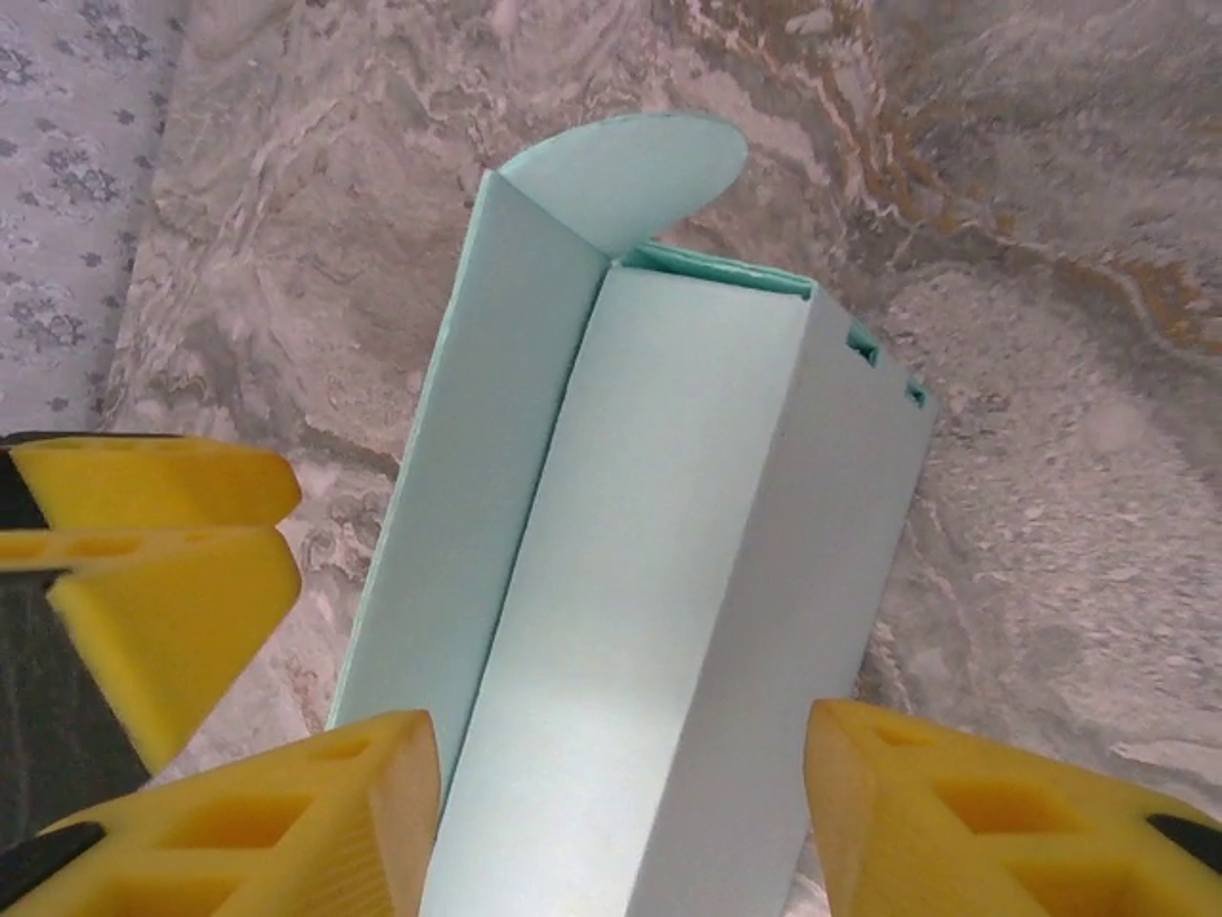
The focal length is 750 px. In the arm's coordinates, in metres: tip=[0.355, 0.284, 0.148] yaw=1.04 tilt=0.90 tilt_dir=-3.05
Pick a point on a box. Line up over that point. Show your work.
Box: at (659, 472)
Where the gripper would land: (917, 687)
Offset right in the picture ≈ -0.009 m
Offset up in the picture ≈ 0.040 m
Picture right, in the arm's axes = (cos(yaw), sin(yaw)) = (cos(1.04), sin(1.04)) = (0.506, 0.862)
Picture up, in the arm's axes = (-sin(yaw), cos(yaw)) = (-0.862, 0.506)
Move = offset right * picture right + offset up * picture up = -0.009 * (0.506, 0.862) + 0.040 * (-0.862, 0.506) = (-0.039, 0.012) m
Goal = tip + move = (0.355, 0.284) + (-0.039, 0.012) = (0.316, 0.296) m
Length of the move = sqrt((-0.039)^2 + 0.012^2) = 0.041 m
Lined up already (within 0.02 m)? 0.041 >= 0.02, so no
